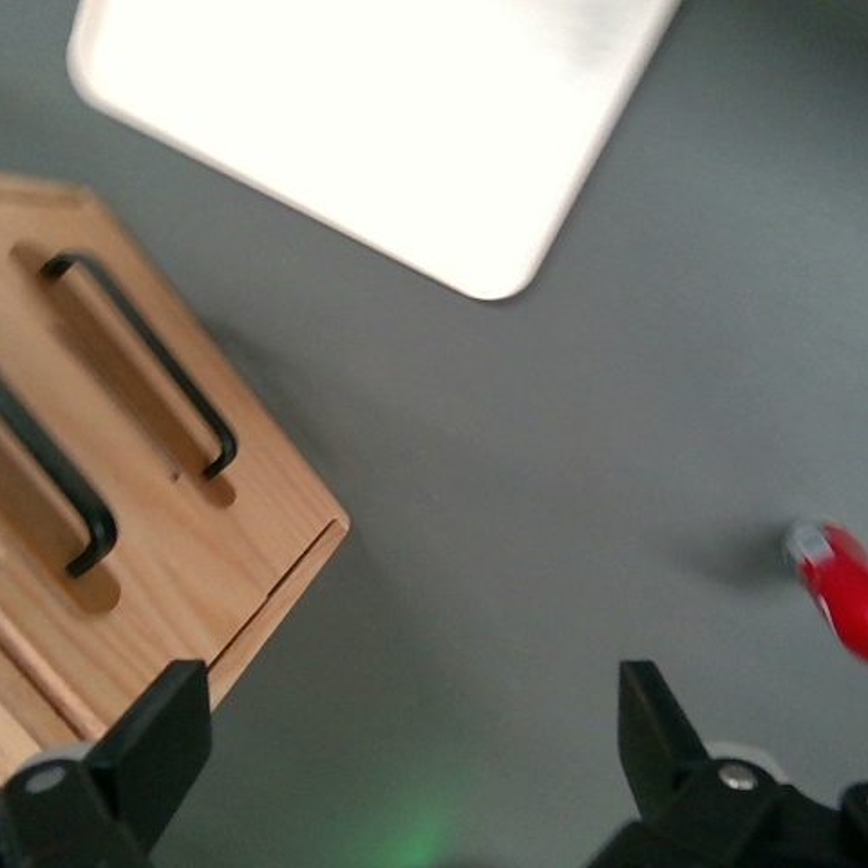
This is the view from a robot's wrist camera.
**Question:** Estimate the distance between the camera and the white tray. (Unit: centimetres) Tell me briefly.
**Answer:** Estimated at 50.4 centimetres.

